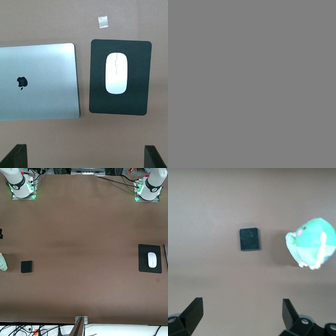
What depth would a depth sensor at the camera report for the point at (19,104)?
approx. 59.2 centimetres

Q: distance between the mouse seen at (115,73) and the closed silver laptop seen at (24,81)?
approx. 25.8 centimetres

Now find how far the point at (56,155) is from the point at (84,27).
approx. 38.9 centimetres

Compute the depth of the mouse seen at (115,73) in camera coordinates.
approx. 54.6 centimetres

